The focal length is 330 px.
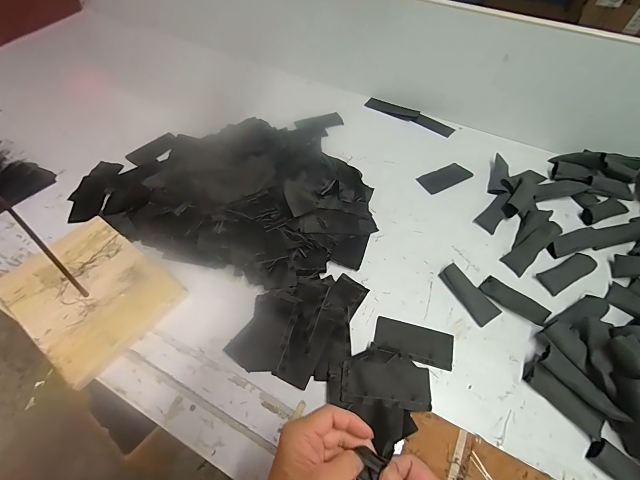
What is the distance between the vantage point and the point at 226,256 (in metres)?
0.541

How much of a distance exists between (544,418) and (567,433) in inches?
1.11

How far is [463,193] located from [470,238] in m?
0.119

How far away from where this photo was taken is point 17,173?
662 millimetres

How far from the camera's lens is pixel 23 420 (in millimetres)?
1107

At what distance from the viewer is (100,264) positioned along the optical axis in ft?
1.813

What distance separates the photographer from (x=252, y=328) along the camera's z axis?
0.500m

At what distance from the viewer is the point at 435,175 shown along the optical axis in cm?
72.5

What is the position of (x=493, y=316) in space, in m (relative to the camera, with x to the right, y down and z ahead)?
(0.276, 0.122, 0.525)

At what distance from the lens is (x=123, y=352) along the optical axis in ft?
1.569

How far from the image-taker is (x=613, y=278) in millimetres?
579

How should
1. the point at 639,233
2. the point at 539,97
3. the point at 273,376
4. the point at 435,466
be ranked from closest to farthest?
the point at 435,466
the point at 273,376
the point at 639,233
the point at 539,97

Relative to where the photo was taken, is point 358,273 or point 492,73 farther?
point 492,73

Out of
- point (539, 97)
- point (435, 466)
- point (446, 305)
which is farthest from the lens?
point (539, 97)

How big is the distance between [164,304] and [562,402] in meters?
0.585

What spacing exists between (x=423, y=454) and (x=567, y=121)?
0.746 meters

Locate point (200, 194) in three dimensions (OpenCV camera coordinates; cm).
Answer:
(-20.0, -7.6, 55.3)

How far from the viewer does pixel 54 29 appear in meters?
1.151

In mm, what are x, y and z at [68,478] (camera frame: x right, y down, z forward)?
(-795, 753, 1043)

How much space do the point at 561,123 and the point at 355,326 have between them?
2.167 feet

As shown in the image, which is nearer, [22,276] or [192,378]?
[192,378]

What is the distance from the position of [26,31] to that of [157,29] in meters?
0.426

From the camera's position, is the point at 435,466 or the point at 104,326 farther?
the point at 104,326
